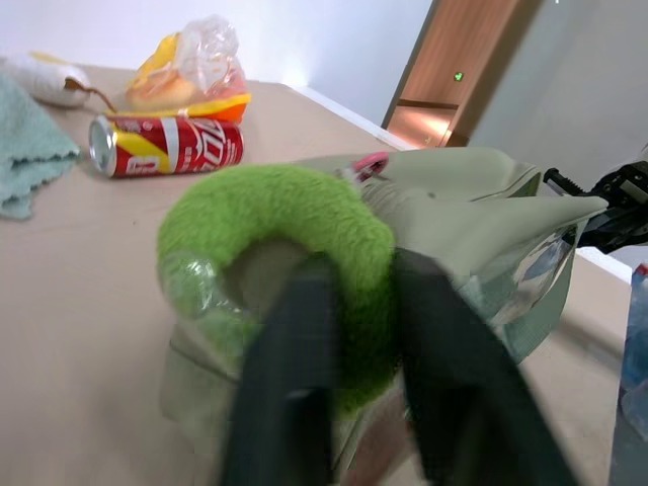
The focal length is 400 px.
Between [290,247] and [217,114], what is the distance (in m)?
0.359

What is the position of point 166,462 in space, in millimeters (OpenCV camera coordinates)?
(-75, 103, 186)

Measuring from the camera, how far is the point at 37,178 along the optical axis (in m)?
0.319

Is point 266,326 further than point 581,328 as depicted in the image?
No

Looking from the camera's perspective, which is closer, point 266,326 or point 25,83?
point 266,326

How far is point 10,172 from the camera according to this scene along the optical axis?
1.005ft

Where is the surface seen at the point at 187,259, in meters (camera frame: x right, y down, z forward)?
(-0.032, 0.003, 0.093)

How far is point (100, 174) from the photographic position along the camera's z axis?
1.189 feet

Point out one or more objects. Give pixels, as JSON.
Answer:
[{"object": "green plush keychain", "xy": [278, 268]}]

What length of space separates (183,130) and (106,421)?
0.278 metres

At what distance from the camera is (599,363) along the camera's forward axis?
0.386 metres

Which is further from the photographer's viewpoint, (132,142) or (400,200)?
(132,142)

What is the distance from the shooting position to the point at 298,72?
91.3 centimetres

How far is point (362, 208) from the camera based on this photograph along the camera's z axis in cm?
9.9

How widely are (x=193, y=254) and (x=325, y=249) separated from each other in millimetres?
31

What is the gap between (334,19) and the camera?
2.947ft

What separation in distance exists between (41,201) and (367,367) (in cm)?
32.5

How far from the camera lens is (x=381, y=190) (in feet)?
0.505
